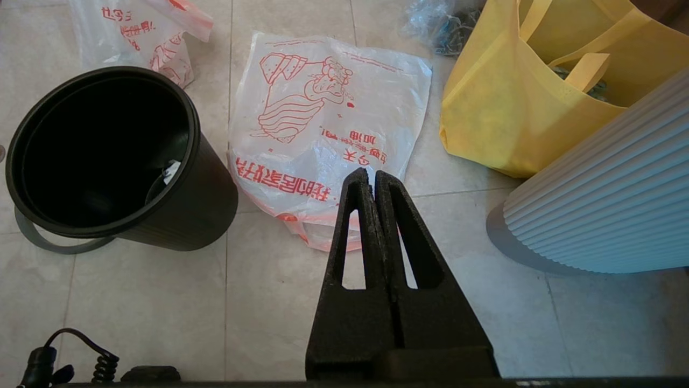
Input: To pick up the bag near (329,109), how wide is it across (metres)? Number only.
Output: 0.357
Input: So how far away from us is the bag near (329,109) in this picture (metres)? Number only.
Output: 0.617
